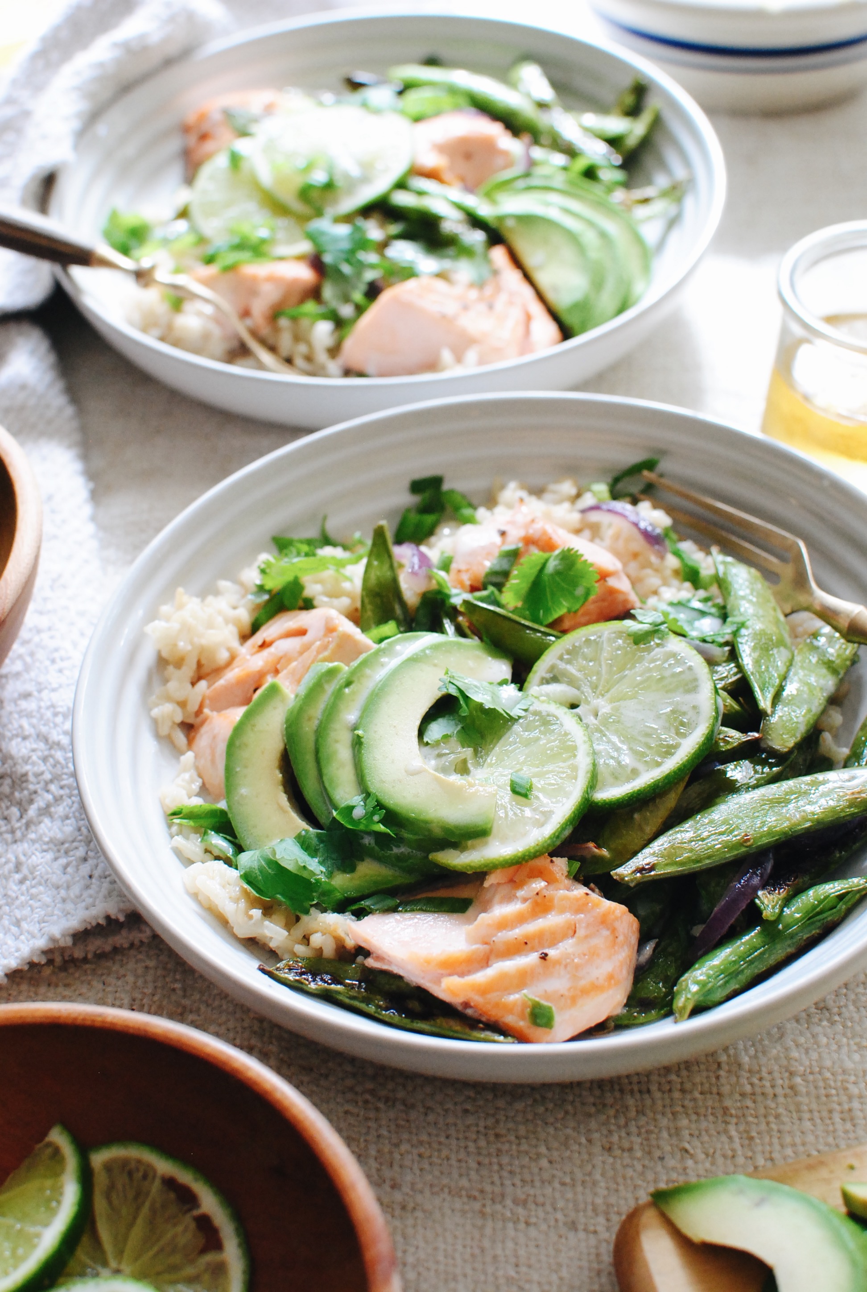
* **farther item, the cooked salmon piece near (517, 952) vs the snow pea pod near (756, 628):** snow pea pod
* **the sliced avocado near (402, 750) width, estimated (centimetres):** 5
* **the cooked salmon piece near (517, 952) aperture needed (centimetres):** 4
